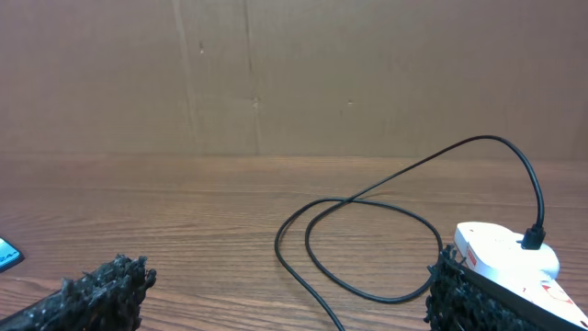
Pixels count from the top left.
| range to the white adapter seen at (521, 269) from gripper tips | 266 millimetres |
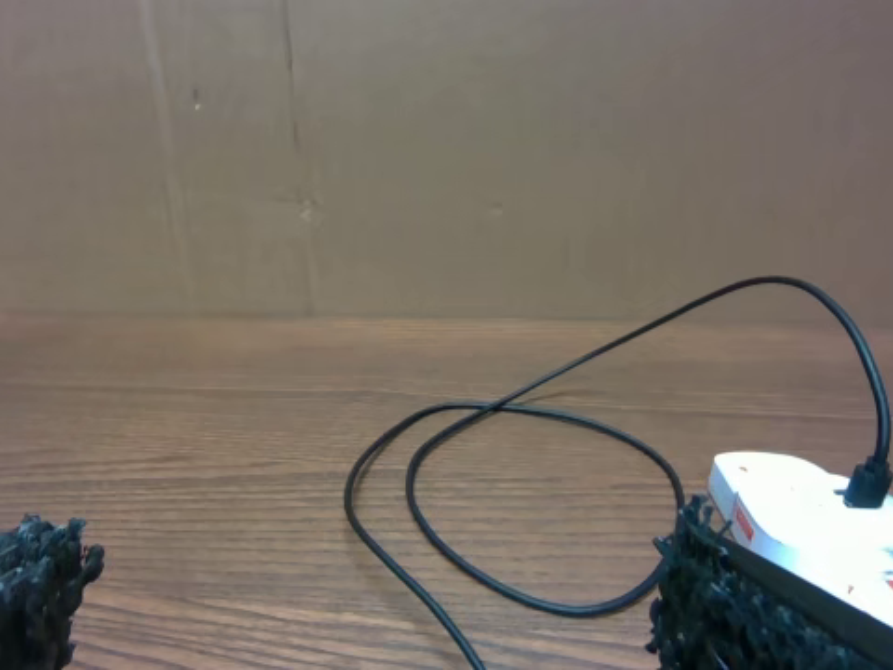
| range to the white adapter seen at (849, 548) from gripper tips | 268 millimetres |
